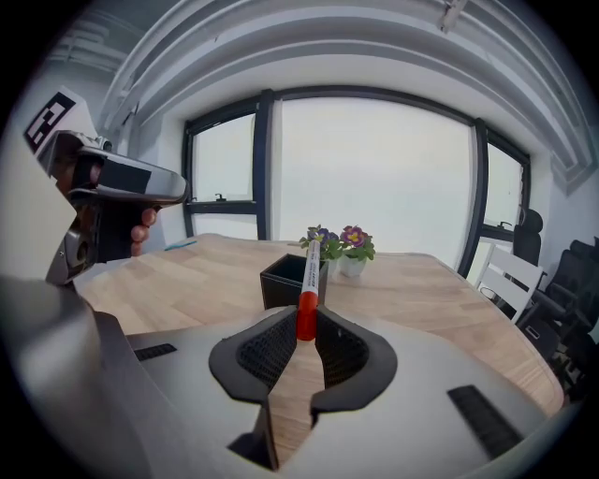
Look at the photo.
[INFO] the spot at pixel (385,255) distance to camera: 0.574 m
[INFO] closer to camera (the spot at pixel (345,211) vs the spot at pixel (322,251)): the spot at pixel (322,251)
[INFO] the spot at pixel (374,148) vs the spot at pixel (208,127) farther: the spot at pixel (208,127)
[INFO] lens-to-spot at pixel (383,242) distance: 0.949 m
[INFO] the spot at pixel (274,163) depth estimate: 0.953 m
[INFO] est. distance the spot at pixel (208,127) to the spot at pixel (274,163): 0.783 m
